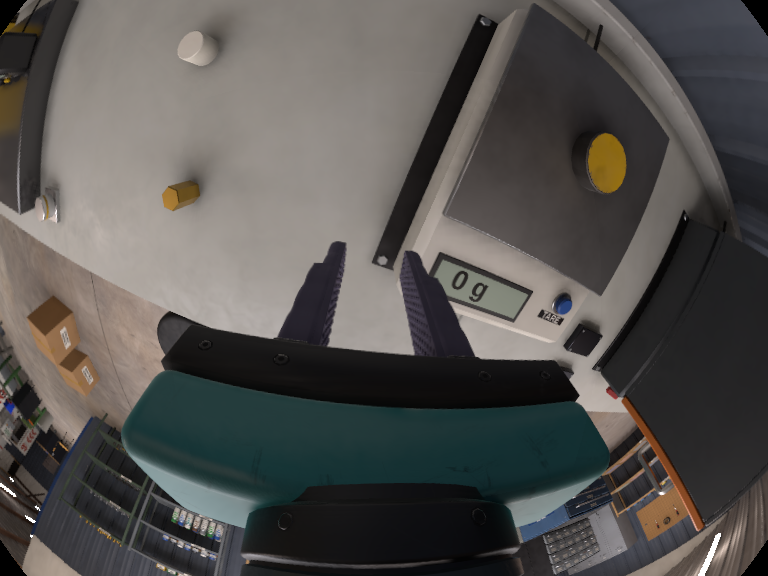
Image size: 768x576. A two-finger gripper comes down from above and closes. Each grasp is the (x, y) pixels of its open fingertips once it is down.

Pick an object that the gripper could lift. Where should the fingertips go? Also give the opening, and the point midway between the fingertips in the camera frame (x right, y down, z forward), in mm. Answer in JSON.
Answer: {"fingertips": [[570, 355], [594, 321]], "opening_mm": 85, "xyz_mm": [387, 99, 437]}

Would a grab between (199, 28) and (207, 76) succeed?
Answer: Yes

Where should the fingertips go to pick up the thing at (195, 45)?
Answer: [[190, 71], [217, 31]]

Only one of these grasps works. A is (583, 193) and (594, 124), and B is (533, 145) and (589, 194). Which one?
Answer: A

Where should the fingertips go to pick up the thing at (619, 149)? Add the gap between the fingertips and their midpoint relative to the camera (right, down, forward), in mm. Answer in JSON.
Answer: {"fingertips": [[592, 201], [594, 120]], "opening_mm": 85, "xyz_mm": [212, -128, 201]}

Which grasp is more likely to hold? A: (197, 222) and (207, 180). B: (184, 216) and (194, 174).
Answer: B

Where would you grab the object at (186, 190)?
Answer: [[181, 174], [189, 212]]

